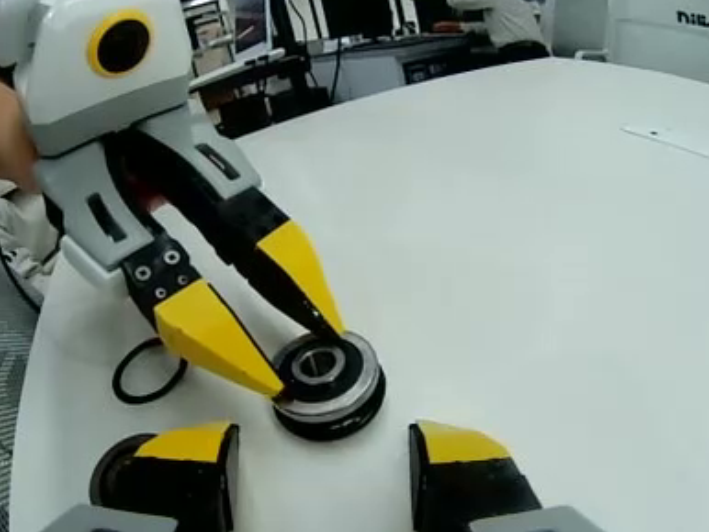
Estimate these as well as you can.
**Which is nearer to the camera, would you say: pixel (x=83, y=270) or pixel (x=513, y=266)?**
Pixel (x=83, y=270) is in front.

**Camera-to-wheel located at (x=329, y=380) range, in m? Roughly is fine.**
Close to 0.13 m.

**dist the wheel located at (x=329, y=380) to pixel (x=463, y=367), in m? Roughly is fine.**
About 0.05 m.

**Does the camera see pixel (x=158, y=121) at a greater distance than pixel (x=212, y=90)?**
no

**How distant is pixel (x=212, y=90) from pixel (x=324, y=507), in m? Roughly is fine.**
They're about 0.67 m apart.

**how much deeper in the frame is pixel (x=175, y=421) than pixel (x=324, y=507)
Give it in m. Roughly is fine.**
By about 0.04 m.

**Camera-to-pixel (x=463, y=367) range, in m? Roughly is fine.**
Roughly 0.15 m from the viewpoint.

